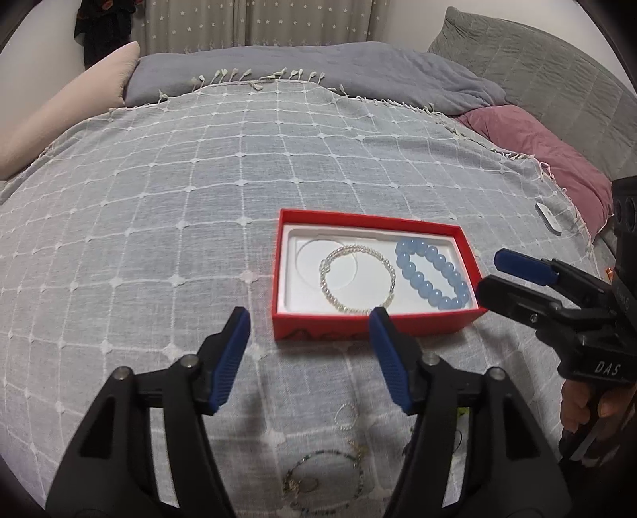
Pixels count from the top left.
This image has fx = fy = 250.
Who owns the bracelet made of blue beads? Can't tell from the photo
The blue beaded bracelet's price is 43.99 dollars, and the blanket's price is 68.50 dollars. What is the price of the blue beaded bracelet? 43.99 dollars
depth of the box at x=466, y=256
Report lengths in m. 0.200 m, roughly.
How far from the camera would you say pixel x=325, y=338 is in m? Close to 0.184 m.
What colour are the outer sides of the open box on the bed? Red
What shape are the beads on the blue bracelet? Round
